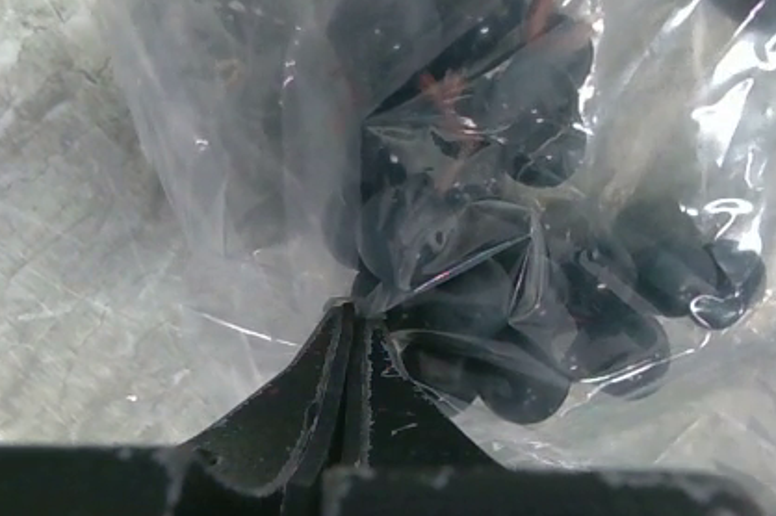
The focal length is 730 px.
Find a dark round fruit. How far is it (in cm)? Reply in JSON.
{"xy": [383, 25], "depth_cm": 15.2}
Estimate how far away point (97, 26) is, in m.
0.145
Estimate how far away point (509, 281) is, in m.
0.154
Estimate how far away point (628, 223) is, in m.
0.180
